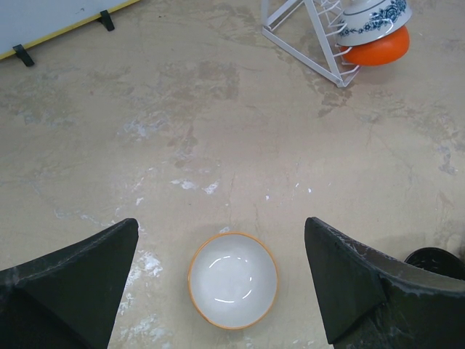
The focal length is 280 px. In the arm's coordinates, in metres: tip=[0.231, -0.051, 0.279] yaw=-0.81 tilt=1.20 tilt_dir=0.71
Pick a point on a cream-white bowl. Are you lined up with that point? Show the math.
Cream-white bowl: pixel (233, 272)
Where the gripper would land if lowered vertically: (204, 261)
Offset right in the picture ≈ 0.039 m
Offset up in the picture ≈ -0.012 m
Picture right, in the arm's axes = (cos(yaw), sin(yaw)) = (cos(-0.81), sin(-0.81)) = (0.689, -0.724)
Picture up, in the arm's axes = (-sin(yaw), cos(yaw)) = (0.724, 0.689)
Move = offset right * picture right + offset up * picture up = 0.039 * (0.689, -0.724) + (-0.012) * (0.724, 0.689) = (0.018, -0.037) m
Goal = tip + move = (0.231, -0.051) + (0.018, -0.037) = (0.249, -0.088) m
Length of the move = sqrt(0.018^2 + (-0.037)^2) = 0.041 m
Lined up (within 0.02 m)? 0.041 >= 0.02, so no
